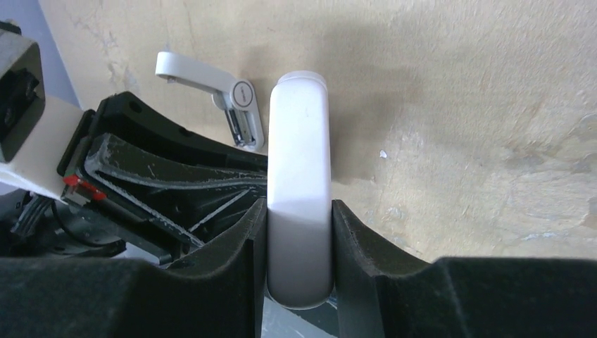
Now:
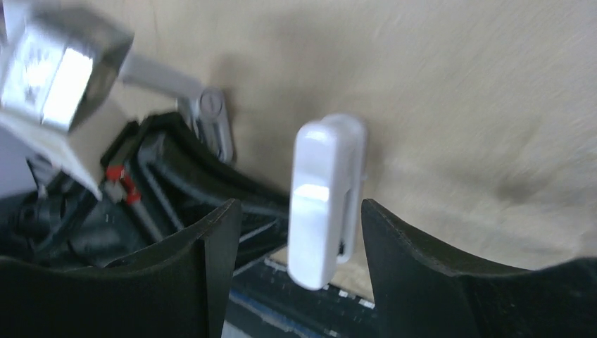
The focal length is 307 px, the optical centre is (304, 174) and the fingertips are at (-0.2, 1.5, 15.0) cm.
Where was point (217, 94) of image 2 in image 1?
[247, 84]
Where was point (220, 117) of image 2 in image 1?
[251, 106]
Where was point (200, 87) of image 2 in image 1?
[232, 80]
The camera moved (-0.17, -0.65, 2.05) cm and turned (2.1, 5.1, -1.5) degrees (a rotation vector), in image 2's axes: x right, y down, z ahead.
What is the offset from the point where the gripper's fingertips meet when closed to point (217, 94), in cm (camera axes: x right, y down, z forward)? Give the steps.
Same point in image 1: (247, 84)
Lens distortion: small
Corrected for the turn = (247, 84) rotated by (-2.1, -5.1, 1.5) degrees = (221, 93)
Parallax in x = 221 - 217 = 4 px, too small to triangulate
Depth by eye ≈ 23.2 cm
Right of the camera = (x - centre x) * depth / focal length = (217 - 304) * 23.2 / 307 = -6.6 cm
Down from the camera = (y - centre y) * depth / focal length = (94 - 174) * 23.2 / 307 = -6.0 cm
Offset = (right, down, depth) - fingertips = (-6.6, -6.0, 23.2) - (-0.2, 1.5, 15.0) = (-6.4, -7.5, 8.2) cm
If I closed now, would that point be between the fingertips? no
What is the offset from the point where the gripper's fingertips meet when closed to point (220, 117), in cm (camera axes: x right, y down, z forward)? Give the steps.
Same point in image 1: (251, 106)
Lens distortion: small
Corrected for the turn = (251, 106) rotated by (-2.1, -5.1, 1.5) degrees = (225, 115)
Parallax in x = 225 - 220 = 5 px, too small to triangulate
Depth by eye ≈ 23.7 cm
Right of the camera = (x - centre x) * depth / focal length = (220 - 304) * 23.7 / 307 = -6.5 cm
Down from the camera = (y - centre y) * depth / focal length = (117 - 174) * 23.7 / 307 = -4.4 cm
Offset = (right, down, depth) - fingertips = (-6.5, -4.4, 23.7) - (-0.2, 1.5, 15.0) = (-6.3, -5.9, 8.7) cm
If I closed now, would that point be between the fingertips? no
